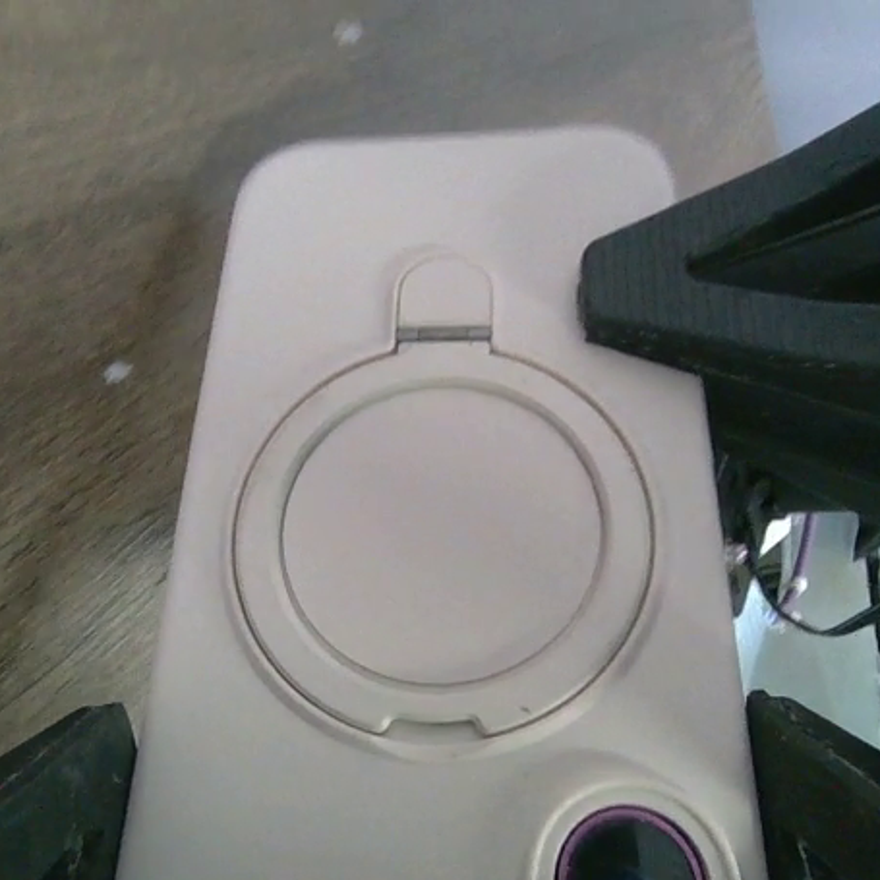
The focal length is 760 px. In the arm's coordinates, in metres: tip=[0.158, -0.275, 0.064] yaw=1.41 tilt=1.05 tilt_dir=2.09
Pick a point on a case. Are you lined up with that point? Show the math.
Case: pixel (441, 525)
Going straight down, the gripper lands at: (434, 746)
Offset right in the picture: about 0.002 m
Offset up in the picture: about 0.028 m
Picture right, in the arm's axes = (cos(yaw), sin(yaw)) = (cos(1.41), sin(1.41)) = (0.160, 0.987)
Picture up, in the arm's axes = (-sin(yaw), cos(yaw)) = (-0.987, 0.160)
Move = offset right * picture right + offset up * picture up = 0.002 * (0.160, 0.987) + 0.028 * (-0.987, 0.160) = (-0.027, 0.006) m
New position = tip + move = (0.158, -0.275) + (-0.027, 0.006) = (0.131, -0.269) m
Length of the move = sqrt((-0.027)^2 + 0.006^2) = 0.028 m
Lined up (within 0.02 m)? 0.028 >= 0.02, so no
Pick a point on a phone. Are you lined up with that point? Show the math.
Phone: pixel (637, 879)
Going straight down, the gripper lands at: (434, 746)
Offset right in the picture: about 0.003 m
Offset up in the picture: about -0.012 m
Picture right, in the arm's axes = (cos(yaw), sin(yaw)) = (cos(1.41), sin(1.41)) = (0.160, 0.987)
Picture up, in the arm's axes = (-sin(yaw), cos(yaw)) = (-0.987, 0.160)
Move = offset right * picture right + offset up * picture up = 0.003 * (0.160, 0.987) + (-0.012) * (-0.987, 0.160) = (0.012, 0.001) m
New position = tip + move = (0.158, -0.275) + (0.012, 0.001) = (0.170, -0.274) m
Length of the move = sqrt(0.012^2 + 0.001^2) = 0.012 m
Lined up (within 0.02 m)? 0.012 < 0.02, so yes
